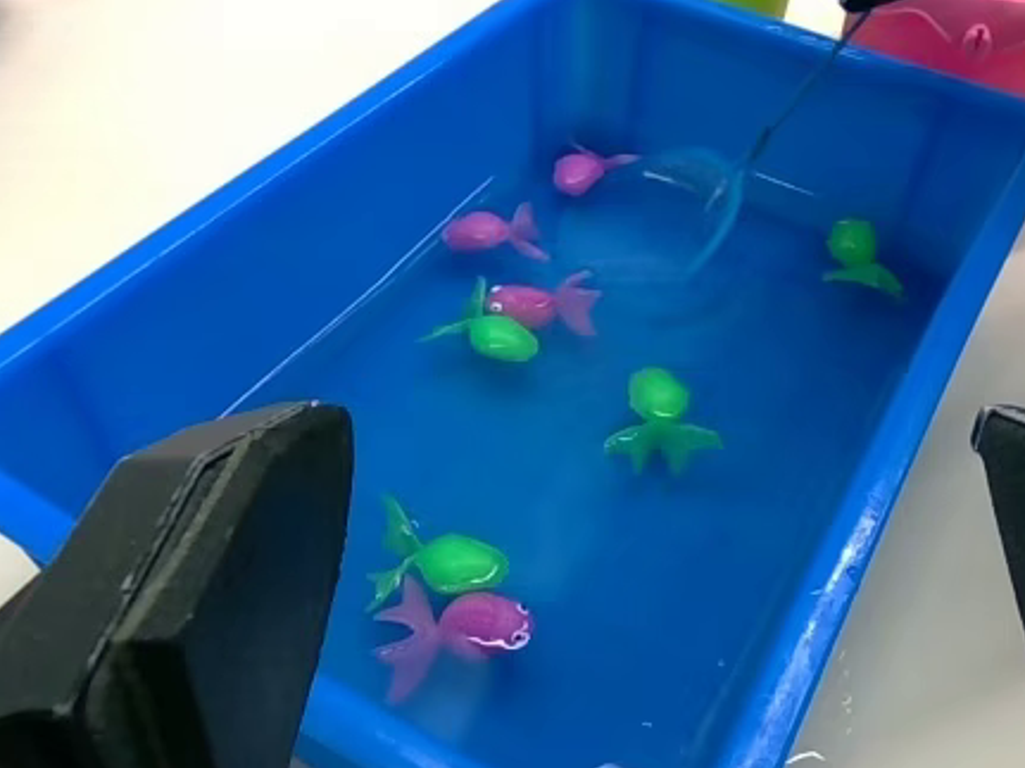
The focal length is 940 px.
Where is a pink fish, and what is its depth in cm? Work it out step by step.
Pixel: (486, 624)
Endpoints: (374, 652), (497, 596)
Apparent size = √((497 − 374)² + (652 − 596)²) = 135 px
Real size ≈ 3.3 cm
Depth = focal length × real size / apparent size = 940 × 3.3 / 135 = 23.0 cm
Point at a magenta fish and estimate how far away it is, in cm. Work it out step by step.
Pixel: (533, 307)
Endpoints: (489, 292), (591, 304)
Apparent size = √((591 − 489)² + (304 − 292)²) = 103 px
Real size ≈ 3.6 cm
Depth = focal length × real size / apparent size = 940 × 3.6 / 103 = 32.9 cm
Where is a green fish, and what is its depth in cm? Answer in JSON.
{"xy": [457, 564], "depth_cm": 23.7}
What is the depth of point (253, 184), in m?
0.248
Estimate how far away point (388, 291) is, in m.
0.309
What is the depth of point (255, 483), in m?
0.069
